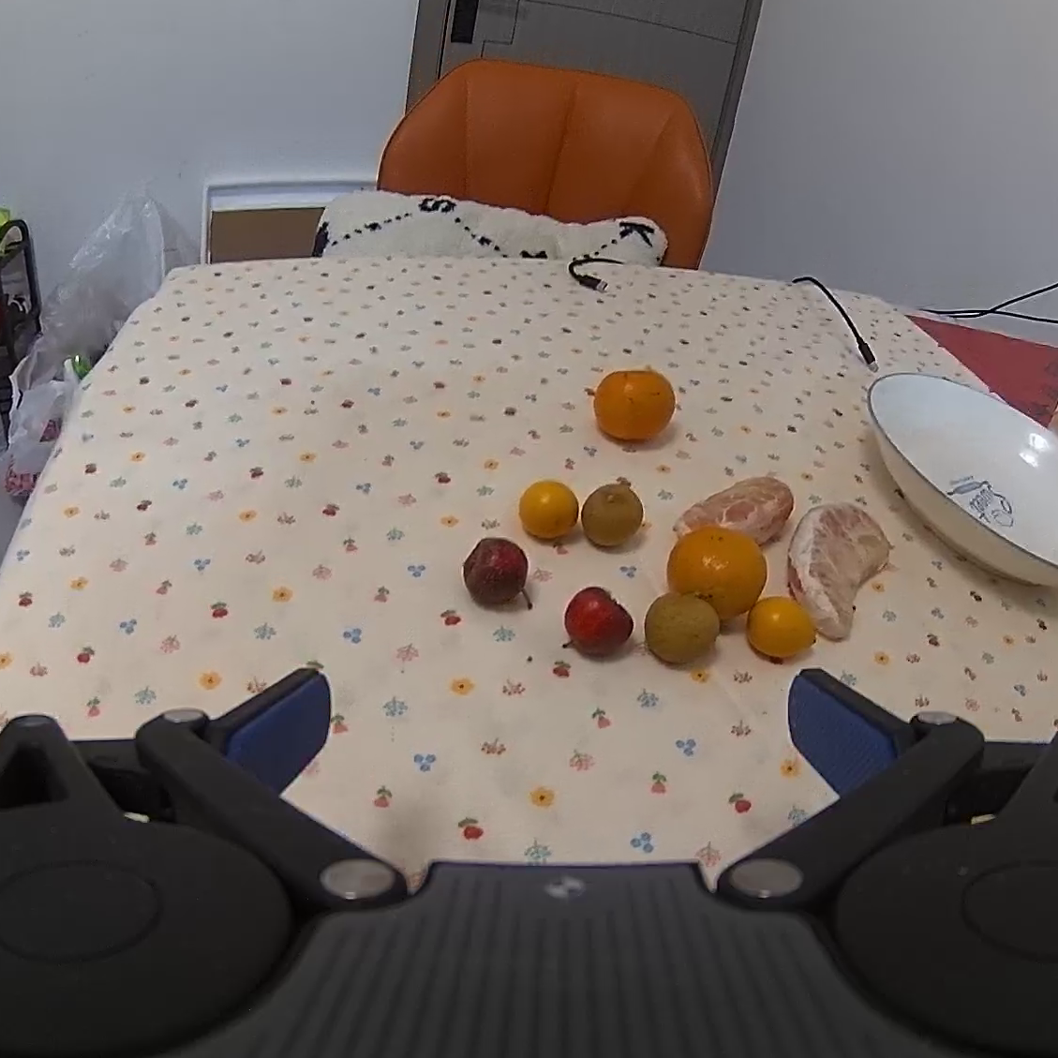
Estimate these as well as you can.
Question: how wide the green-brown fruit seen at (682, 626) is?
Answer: about 3 cm

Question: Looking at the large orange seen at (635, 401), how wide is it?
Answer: about 4 cm

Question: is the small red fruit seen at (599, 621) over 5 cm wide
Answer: nope

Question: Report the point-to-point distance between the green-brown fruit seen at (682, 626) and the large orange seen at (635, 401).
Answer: about 14 cm

